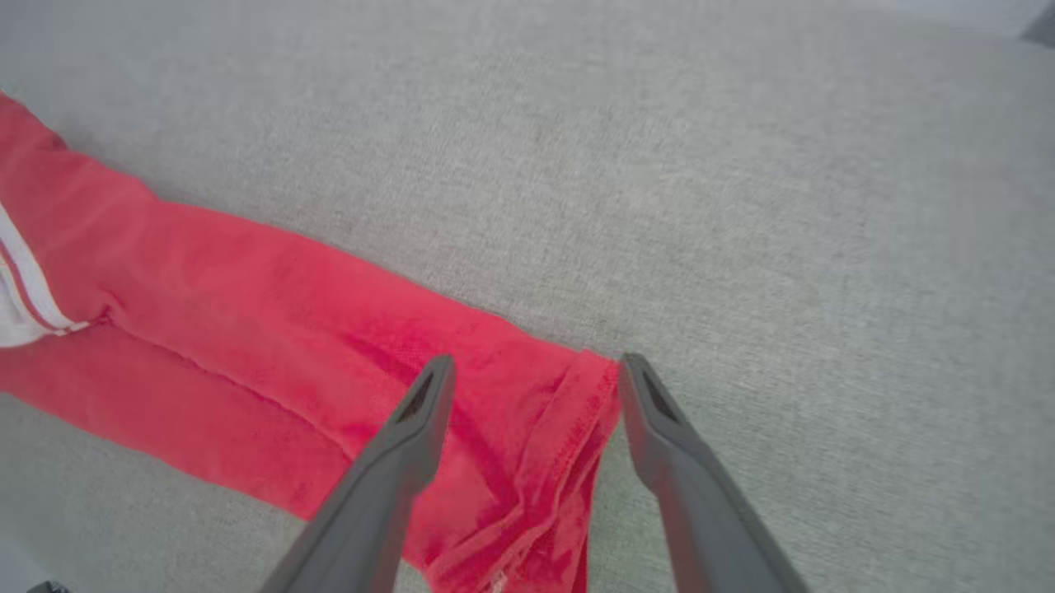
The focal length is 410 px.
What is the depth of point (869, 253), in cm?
18.4
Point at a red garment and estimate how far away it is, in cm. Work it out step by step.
Location: (250, 351)
Edges: (229, 486), (333, 249)
Apparent span = sqrt((333 - 229)^2 + (486 - 249)^2) = 259 px
True span ≈ 11.2 cm
Depth = focal length * true span / apparent span = 410 * 11.2 / 259 = 17.7 cm
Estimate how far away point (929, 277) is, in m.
0.179
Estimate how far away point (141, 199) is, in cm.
20.3
